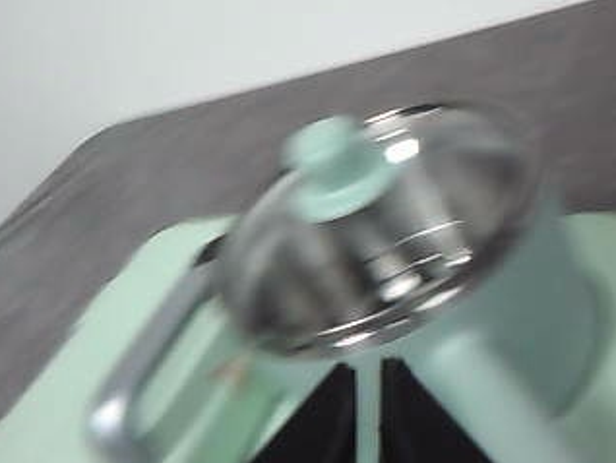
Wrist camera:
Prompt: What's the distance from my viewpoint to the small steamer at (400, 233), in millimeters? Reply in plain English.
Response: From the viewpoint of this photo, the small steamer at (400, 233) is 402 mm away.

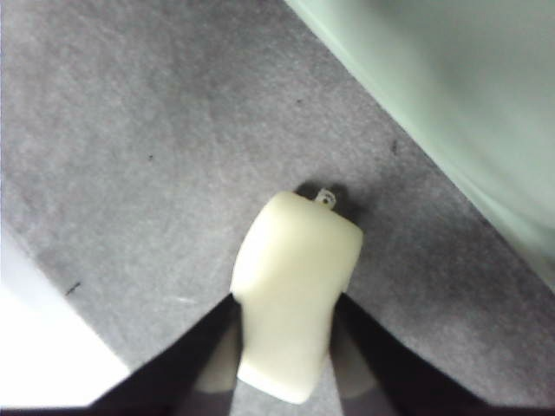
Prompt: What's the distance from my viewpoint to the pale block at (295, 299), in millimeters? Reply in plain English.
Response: From the viewpoint of this photo, the pale block at (295, 299) is 106 mm away.

